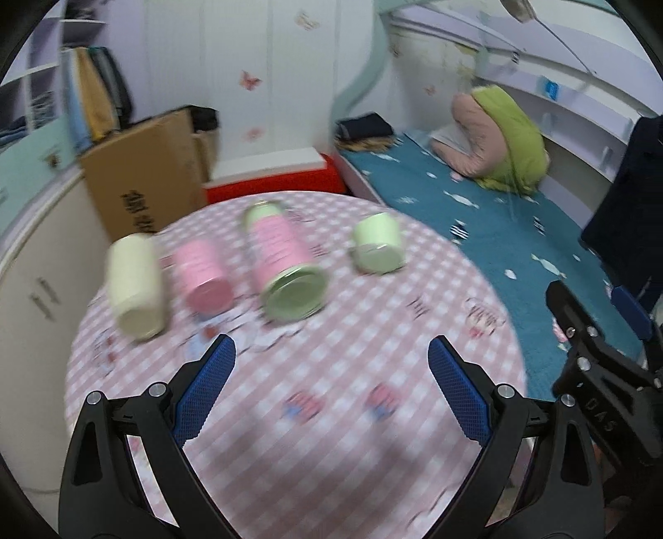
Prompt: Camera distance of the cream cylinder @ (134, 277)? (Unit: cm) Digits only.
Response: 20.2

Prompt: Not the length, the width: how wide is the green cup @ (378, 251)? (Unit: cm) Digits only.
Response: 5.7

